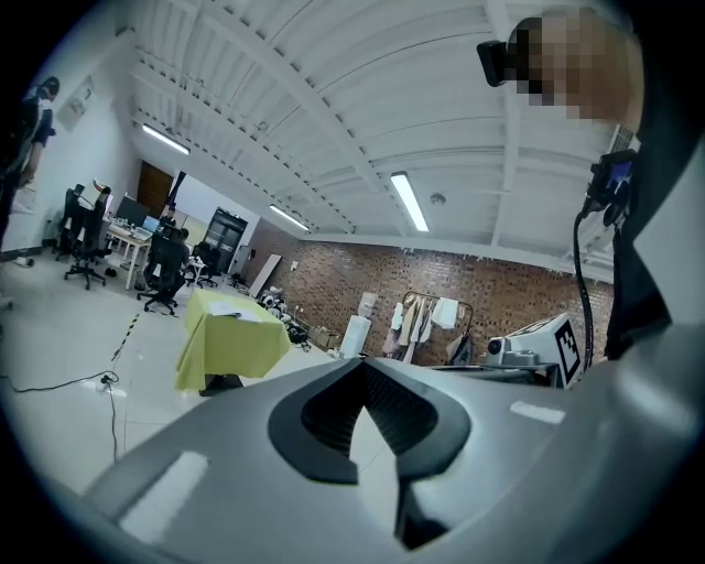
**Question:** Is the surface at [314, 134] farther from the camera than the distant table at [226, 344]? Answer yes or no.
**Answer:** Yes

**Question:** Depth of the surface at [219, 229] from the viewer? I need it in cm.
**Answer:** The depth is 645.4 centimetres.

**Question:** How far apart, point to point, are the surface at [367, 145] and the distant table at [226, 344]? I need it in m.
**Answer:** Close to 2.491 metres.

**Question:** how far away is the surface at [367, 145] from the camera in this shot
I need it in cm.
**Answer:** The surface at [367, 145] sits about 177.6 centimetres away.

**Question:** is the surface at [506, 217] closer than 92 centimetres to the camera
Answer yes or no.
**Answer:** No

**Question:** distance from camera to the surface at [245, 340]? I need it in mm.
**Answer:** The camera is 1000 millimetres from the surface at [245, 340].

